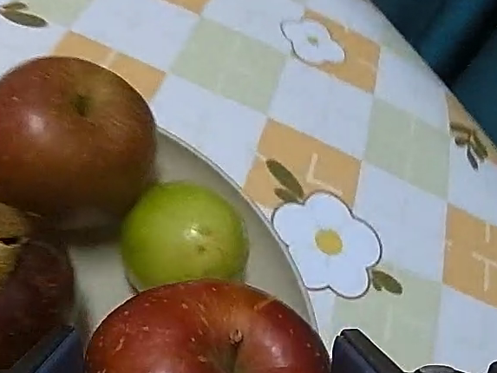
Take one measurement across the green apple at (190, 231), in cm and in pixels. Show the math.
Physical span ≈ 4.1 cm
Endpoints: (120, 240), (242, 226)
Apparent span = √((242 − 120)² + (240 − 226)²) = 123 px
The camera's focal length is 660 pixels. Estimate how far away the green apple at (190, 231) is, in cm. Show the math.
Depth = focal length × physical span / apparent span = 660 × 4.1 / 123 = 22.0 cm
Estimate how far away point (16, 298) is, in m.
0.166
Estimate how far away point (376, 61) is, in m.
0.382
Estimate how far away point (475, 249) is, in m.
0.320
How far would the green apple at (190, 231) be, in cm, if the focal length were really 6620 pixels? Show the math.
Depth = focal length × physical span / apparent span = 6620 × 4.1 / 123 = 220.7 cm
